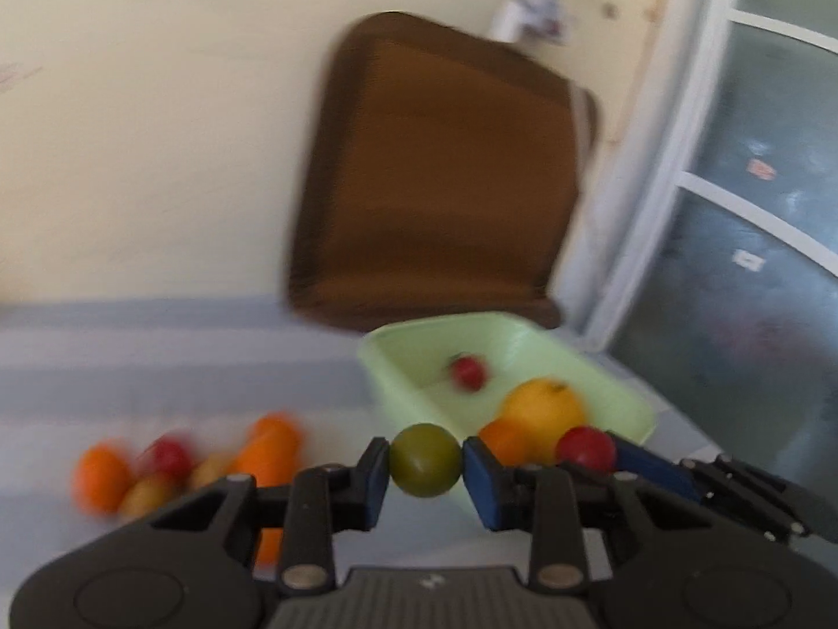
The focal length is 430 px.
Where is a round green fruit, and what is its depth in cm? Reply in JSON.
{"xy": [425, 459], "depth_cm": 14.1}
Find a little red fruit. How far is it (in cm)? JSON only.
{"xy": [468, 372], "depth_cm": 33.0}
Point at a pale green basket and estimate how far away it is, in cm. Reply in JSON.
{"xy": [399, 349], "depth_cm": 30.6}
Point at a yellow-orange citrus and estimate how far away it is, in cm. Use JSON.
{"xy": [543, 407], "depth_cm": 26.5}
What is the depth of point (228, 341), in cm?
32.9
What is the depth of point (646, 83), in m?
0.483
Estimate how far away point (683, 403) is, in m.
0.514
